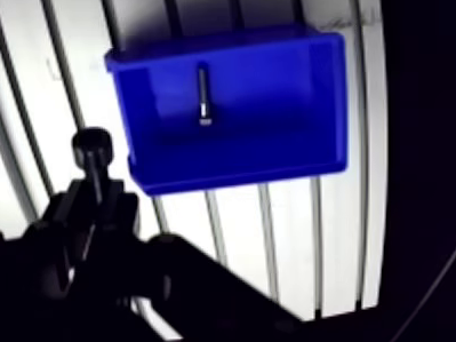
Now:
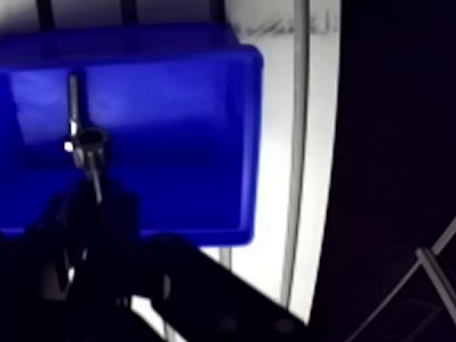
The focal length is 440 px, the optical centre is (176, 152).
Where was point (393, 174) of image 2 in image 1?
[430, 159]
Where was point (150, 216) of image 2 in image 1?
[273, 161]
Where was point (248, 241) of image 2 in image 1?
[344, 170]
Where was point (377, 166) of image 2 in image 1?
[414, 153]
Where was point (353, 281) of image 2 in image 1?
[404, 268]
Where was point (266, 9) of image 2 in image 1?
[331, 11]
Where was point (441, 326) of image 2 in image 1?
out of view
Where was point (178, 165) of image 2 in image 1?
[280, 130]
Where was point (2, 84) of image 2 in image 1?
[149, 76]
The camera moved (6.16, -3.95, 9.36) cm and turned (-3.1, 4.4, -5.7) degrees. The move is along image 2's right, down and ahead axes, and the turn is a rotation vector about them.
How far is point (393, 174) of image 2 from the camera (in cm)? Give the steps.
In image 1: (430, 159)
Lens distortion: too large to triangulate
Depth by eye ≈ 132.1 cm
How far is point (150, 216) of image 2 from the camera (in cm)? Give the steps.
In image 1: (273, 161)
Lens distortion: small
With the camera's turn undone = (273, 161) rotated by (3.1, -4.4, 5.7) degrees = (238, 145)
Disparity in x = 238 - 150 = 88 px
Pixels from centre = 238 - 176 = 62 px
Depth = (focal length * move right - pixels from centre * move ahead) / disparity = (440 * 6.16 - 62 * 9.36) / 88 = (2710.4 - 580.32) / 88 = 2130.08 / 88 = 24.2 cm
